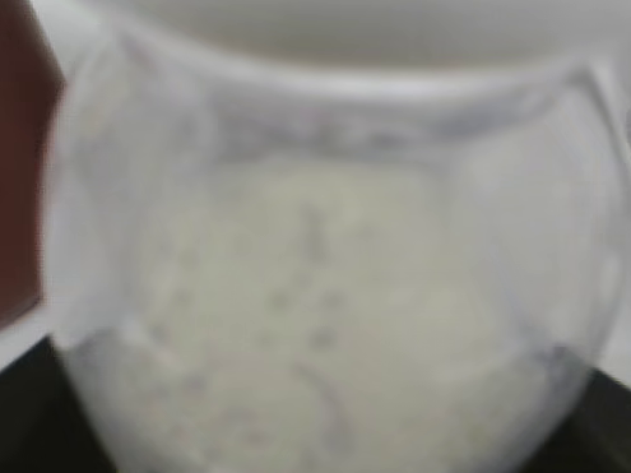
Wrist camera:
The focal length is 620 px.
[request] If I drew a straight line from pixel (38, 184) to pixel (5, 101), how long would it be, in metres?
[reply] 0.022 metres
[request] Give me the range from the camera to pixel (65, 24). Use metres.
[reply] 0.250 metres
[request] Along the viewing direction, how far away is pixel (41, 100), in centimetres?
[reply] 13.4 centimetres
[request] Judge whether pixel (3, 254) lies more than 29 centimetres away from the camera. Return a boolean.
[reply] false
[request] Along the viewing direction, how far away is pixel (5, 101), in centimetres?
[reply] 12.3 centimetres
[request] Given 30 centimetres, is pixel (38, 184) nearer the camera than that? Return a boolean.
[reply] true
